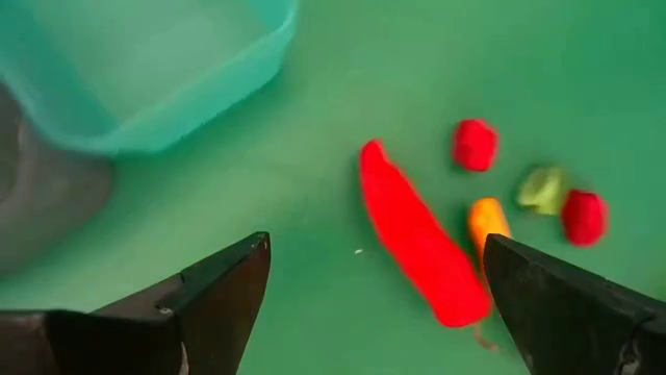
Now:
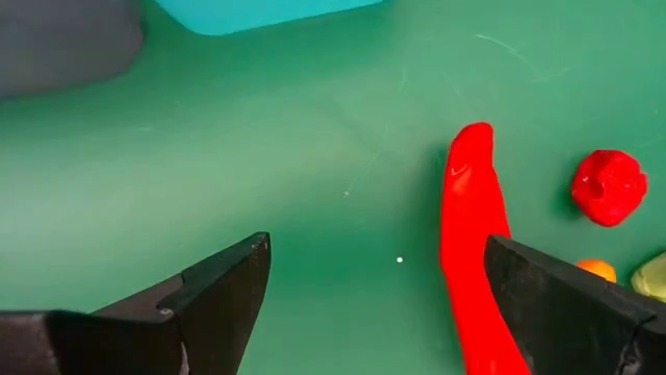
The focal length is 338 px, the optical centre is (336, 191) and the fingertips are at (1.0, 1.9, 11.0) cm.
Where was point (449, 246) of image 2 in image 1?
[383, 230]
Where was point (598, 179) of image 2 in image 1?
[466, 142]
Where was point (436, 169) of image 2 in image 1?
[355, 178]
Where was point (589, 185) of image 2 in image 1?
[462, 148]
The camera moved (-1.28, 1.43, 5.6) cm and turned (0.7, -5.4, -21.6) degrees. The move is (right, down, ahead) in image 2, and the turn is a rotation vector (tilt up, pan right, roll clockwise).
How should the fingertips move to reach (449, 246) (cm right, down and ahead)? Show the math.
Match in image 1: (383, 230)
Lens distortion: small
Corrected for the turn = (383, 230) rotated by (-0.7, 5.4, 21.6) degrees = (396, 256)
Parallax in x = 396 − 449 = -53 px
Pixels from centre = 396 − 336 = 60 px
Depth = (focal length × move right − pixels from centre × move ahead) / parallax = (338 × (-1.28) − 60 × 5.6) / (-53) = (-432.64 − 336) / (-53) = -768.64 / (-53) = 14.5 cm
Right of the camera = (x − centre x) × depth / focal length = (449 − 336) × 14.5 / 338 = 4.8 cm
Down from the camera = (y − centre y) × depth / focal length = (246 − 191) × 14.5 / 338 = 2.4 cm
From the fingertips = (right, down, depth) − fingertips = (4.8, 2.4, 14.5) − (1.0, 1.9, 11.0) = (3.8, 0.5, 3.5) cm
Between the fingers? no
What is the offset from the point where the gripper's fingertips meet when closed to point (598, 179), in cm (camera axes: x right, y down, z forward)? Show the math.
Match in image 1: (466, 142)
Lens distortion: small
Corrected for the turn = (466, 142) rotated by (-0.7, 5.4, 21.6) degrees = (512, 204)
Parallax in x = 512 − 598 = -86 px
Pixels from centre = 512 − 336 = 176 px
Depth = (focal length × move right − pixels from centre × move ahead) / parallax = (338 × (-1.28) − 176 × 5.6) / (-86) = (-432.64 − 985.6) / (-86) = -1418.24 / (-86) = 16.5 cm
Right of the camera ≈ 13.0 cm
Down from the camera ≈ -0.6 cm
From the fingertips = (right, down, depth) − fingertips = (13.0, -0.6, 16.5) − (1.0, 1.9, 11.0) = (12.0, -2.5, 5.5) cm
Between the fingers? no
